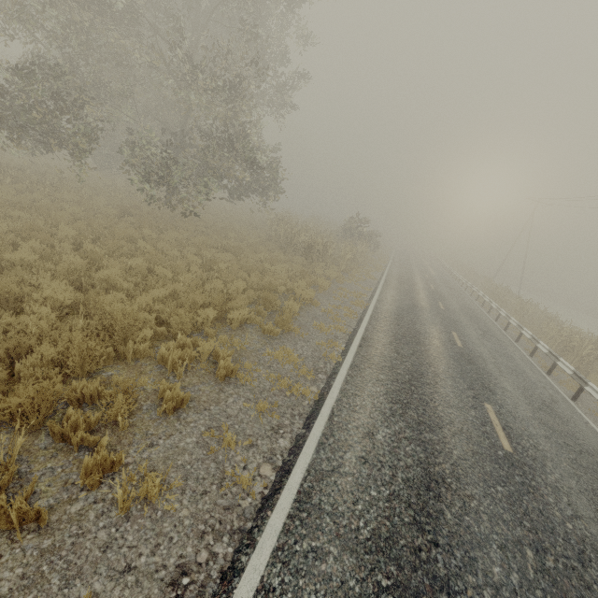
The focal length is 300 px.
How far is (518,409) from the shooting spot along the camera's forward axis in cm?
799

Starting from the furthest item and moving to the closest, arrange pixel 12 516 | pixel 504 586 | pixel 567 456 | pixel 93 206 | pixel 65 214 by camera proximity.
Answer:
pixel 93 206 > pixel 65 214 > pixel 567 456 > pixel 504 586 > pixel 12 516

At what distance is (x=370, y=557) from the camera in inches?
134

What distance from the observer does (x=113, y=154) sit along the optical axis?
2369 cm

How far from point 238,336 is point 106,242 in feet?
19.1

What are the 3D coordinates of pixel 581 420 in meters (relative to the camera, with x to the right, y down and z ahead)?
(8.45, 3.62, 8.94)

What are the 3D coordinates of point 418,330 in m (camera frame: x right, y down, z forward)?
(4.68, 1.23, 11.76)

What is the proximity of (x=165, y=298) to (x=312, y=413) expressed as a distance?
518 centimetres

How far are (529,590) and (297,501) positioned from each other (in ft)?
9.57

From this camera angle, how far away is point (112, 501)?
3.31 m

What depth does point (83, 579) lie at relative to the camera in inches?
105

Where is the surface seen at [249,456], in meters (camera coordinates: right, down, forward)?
(-0.72, 2.31, 4.39)

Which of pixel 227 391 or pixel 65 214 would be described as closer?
pixel 227 391

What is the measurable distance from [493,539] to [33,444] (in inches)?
239

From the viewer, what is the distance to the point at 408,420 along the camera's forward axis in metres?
6.05

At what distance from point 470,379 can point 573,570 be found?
5159 mm

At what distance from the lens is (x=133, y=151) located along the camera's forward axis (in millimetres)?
14758

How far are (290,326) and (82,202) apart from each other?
11246mm

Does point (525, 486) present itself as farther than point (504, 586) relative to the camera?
Yes

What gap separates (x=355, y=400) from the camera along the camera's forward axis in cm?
620

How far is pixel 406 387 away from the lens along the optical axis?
7281mm

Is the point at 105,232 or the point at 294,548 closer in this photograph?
the point at 294,548

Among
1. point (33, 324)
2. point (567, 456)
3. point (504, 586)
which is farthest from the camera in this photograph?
point (567, 456)
